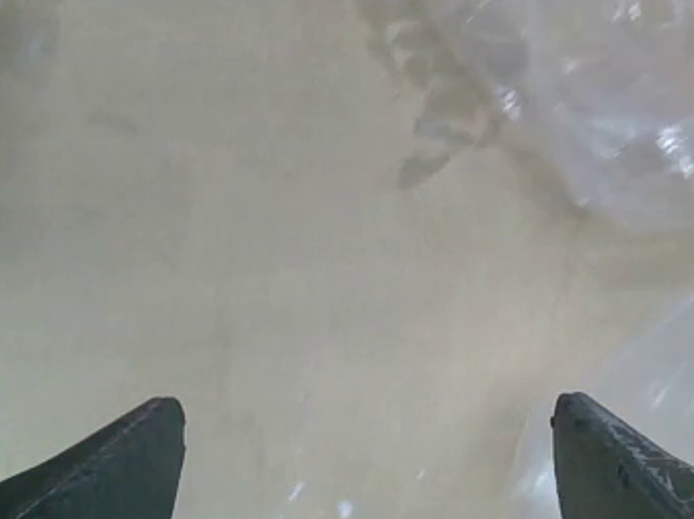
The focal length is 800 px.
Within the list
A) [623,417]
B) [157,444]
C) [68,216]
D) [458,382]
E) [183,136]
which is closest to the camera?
[157,444]

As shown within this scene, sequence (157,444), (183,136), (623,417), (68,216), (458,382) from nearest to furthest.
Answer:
(157,444)
(68,216)
(183,136)
(458,382)
(623,417)

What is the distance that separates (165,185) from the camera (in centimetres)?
31.1

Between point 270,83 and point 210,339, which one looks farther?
point 270,83

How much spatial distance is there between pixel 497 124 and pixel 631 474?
307mm

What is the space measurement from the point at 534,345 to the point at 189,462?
0.168 metres

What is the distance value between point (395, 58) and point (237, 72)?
7.8 centimetres

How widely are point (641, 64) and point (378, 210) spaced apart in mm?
147

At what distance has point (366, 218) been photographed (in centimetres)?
34.6

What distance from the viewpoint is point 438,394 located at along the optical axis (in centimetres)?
34.3

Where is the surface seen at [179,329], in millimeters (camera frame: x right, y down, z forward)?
(-62, 26, 302)

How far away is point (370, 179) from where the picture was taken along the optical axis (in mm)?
351

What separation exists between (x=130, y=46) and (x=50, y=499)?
252 mm

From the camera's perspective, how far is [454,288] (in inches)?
14.10

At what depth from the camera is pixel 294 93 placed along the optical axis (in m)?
0.344

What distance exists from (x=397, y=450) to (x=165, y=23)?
0.644 ft

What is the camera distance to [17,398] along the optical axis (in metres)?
0.274

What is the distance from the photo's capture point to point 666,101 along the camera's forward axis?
0.366 metres

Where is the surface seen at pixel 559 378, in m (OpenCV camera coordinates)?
(0.101, 0.057, 0.373)

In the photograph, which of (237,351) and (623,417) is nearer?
(237,351)

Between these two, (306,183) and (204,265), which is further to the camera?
(306,183)

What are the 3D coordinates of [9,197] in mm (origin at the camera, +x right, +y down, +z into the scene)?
(-117, -21, 287)

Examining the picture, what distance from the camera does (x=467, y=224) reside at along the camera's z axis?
0.369m
